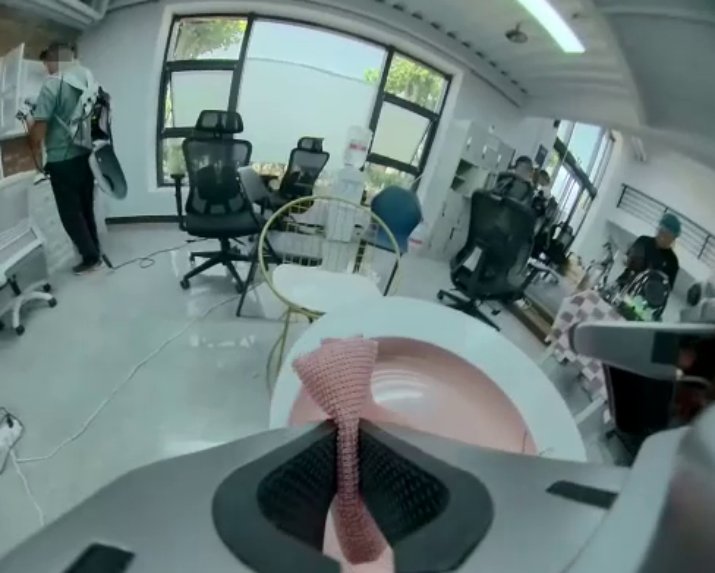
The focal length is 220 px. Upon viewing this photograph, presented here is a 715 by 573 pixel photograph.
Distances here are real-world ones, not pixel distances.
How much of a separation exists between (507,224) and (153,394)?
204.8 cm

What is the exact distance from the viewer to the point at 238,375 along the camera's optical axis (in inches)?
34.86

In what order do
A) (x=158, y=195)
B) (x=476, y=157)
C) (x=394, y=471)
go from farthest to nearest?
1. (x=476, y=157)
2. (x=158, y=195)
3. (x=394, y=471)

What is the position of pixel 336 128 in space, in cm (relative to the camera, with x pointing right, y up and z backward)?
(-23.7, 197.7, -246.8)

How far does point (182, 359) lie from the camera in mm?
844

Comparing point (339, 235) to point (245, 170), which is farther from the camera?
point (339, 235)

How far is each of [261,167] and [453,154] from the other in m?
2.321

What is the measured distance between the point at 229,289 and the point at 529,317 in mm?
2848

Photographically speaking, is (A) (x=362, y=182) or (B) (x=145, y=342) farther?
(A) (x=362, y=182)

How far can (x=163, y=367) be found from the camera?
2.541ft

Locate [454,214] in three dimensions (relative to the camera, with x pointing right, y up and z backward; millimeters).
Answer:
(1250, 933, -2708)

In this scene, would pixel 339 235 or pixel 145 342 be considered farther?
pixel 339 235

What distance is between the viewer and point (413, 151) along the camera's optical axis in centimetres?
288.4

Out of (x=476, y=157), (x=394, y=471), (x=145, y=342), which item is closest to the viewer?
(x=394, y=471)

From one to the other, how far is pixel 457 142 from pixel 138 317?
11.224 feet

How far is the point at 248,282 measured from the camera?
108.7 cm

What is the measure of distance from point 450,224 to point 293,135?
7.336 feet

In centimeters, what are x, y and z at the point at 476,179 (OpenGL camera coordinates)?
(148.2, 134.4, -248.8)

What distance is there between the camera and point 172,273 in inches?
53.17

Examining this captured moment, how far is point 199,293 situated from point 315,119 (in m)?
2.402

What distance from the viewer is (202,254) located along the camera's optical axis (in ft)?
4.830

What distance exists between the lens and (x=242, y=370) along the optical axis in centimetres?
91.7

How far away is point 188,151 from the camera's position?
118.0 cm
